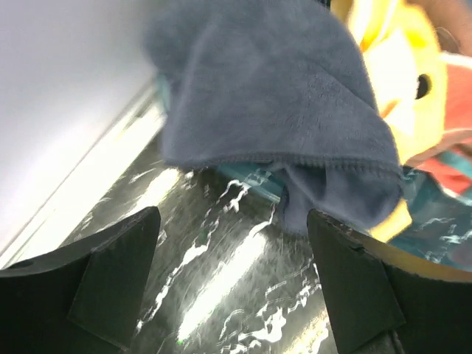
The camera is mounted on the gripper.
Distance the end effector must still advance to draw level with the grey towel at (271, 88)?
Roughly 9.1 cm ahead of the tips.
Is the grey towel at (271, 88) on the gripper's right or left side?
right
